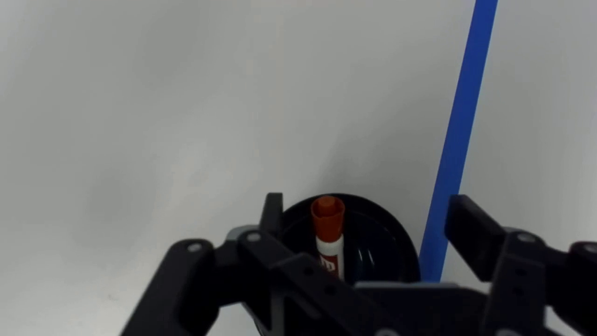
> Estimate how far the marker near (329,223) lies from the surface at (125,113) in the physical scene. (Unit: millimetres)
202
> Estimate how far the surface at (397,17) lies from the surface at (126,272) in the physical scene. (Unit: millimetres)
330
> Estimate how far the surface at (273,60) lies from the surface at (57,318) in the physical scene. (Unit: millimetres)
265
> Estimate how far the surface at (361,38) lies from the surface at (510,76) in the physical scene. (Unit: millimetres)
153
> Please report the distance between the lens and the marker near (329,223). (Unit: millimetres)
186
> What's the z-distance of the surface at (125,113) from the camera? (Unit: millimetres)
283
